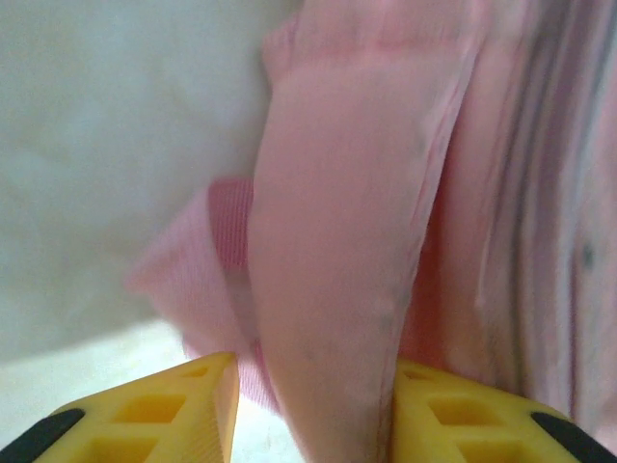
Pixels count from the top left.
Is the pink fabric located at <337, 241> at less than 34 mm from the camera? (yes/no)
no

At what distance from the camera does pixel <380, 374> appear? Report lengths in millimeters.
Its depth is about 76 mm.

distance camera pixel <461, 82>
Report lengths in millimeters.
It's 75 mm away.

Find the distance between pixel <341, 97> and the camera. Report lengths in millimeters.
Estimated at 83 mm.

